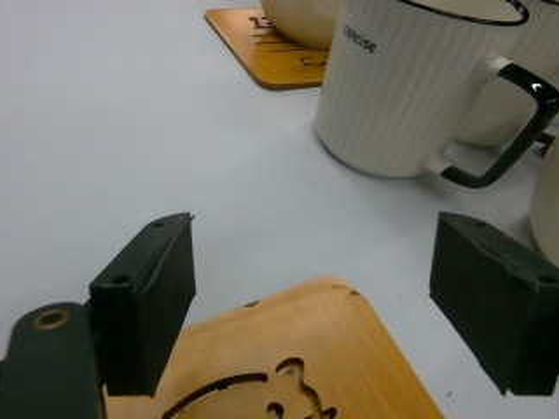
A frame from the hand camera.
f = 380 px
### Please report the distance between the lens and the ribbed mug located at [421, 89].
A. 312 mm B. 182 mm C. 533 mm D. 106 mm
B.

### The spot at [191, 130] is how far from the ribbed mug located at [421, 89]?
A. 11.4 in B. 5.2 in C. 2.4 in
B.

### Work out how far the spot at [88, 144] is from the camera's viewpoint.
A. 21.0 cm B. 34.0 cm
A.

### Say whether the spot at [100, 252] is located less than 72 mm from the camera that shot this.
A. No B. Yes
A.

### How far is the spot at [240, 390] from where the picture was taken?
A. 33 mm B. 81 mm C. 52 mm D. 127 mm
D.

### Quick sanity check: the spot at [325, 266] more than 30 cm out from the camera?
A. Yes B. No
B.

